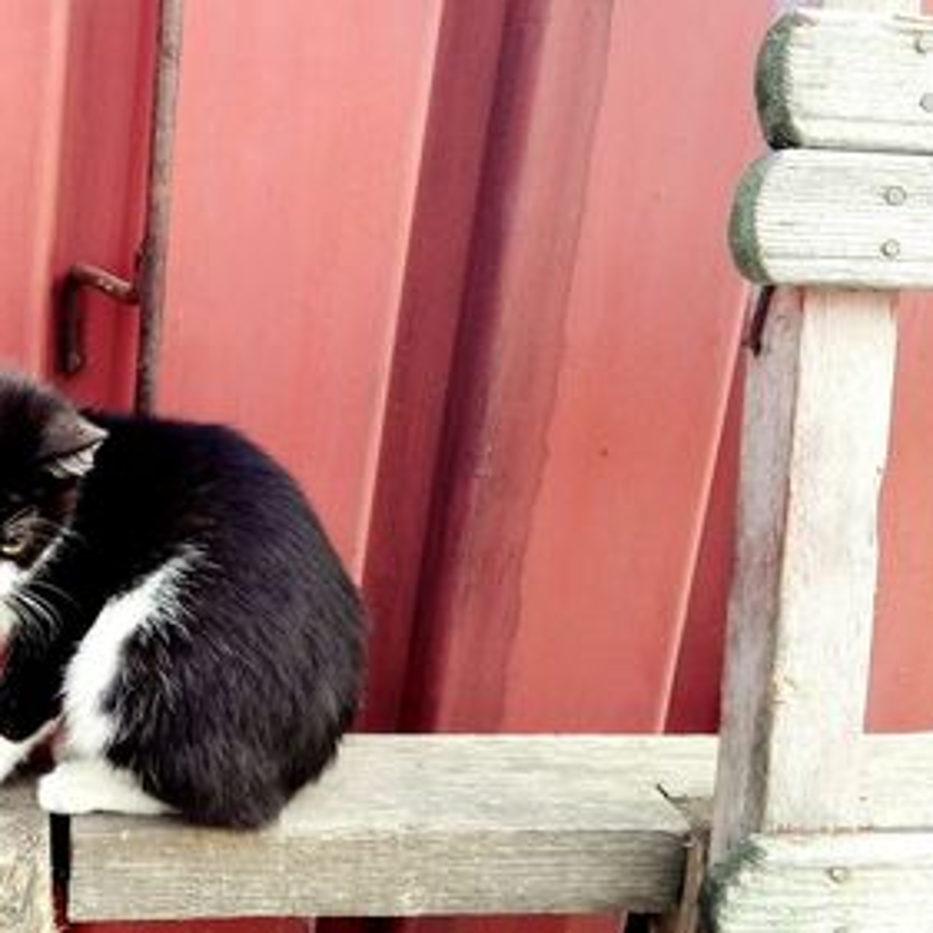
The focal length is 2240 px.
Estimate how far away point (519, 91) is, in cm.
111.6
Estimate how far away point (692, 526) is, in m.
1.196
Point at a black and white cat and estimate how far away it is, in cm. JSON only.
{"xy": [124, 602], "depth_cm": 105.7}
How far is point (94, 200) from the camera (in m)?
1.124
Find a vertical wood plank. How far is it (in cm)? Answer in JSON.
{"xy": [805, 569], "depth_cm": 94.8}
